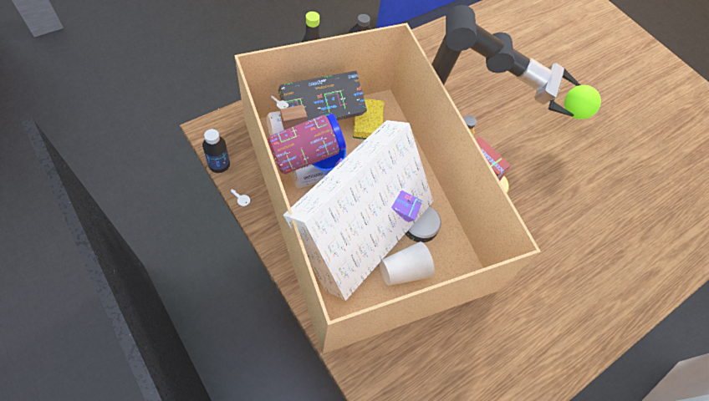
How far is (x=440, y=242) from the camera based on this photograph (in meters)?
1.09

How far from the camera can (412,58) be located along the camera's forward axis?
112.8 centimetres

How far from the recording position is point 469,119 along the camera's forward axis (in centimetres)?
111.4

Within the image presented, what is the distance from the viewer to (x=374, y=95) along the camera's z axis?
128.7 cm

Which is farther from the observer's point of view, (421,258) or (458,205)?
(458,205)

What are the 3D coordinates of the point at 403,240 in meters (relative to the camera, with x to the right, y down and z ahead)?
(0.110, 0.089, 1.088)

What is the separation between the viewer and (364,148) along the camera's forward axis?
3.098ft

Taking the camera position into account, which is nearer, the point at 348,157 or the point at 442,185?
the point at 348,157

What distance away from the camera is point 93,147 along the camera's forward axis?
183.9cm

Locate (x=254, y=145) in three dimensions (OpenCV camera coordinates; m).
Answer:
(-0.234, -0.128, 1.136)

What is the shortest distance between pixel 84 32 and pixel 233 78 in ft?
2.29

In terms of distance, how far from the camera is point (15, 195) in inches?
67.39

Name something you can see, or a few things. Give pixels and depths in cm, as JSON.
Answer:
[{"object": "jar", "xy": [307, 143], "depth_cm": 94.1}, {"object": "block", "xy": [293, 116], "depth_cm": 102.5}, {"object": "bottle", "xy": [216, 151], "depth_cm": 105.8}, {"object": "sponge", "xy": [369, 119], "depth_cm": 120.5}]

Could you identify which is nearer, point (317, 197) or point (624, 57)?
point (317, 197)

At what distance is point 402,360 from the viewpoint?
962 millimetres

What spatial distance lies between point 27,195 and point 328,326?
148.3 centimetres

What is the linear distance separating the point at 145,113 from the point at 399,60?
3.936 ft

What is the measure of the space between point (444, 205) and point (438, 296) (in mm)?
319
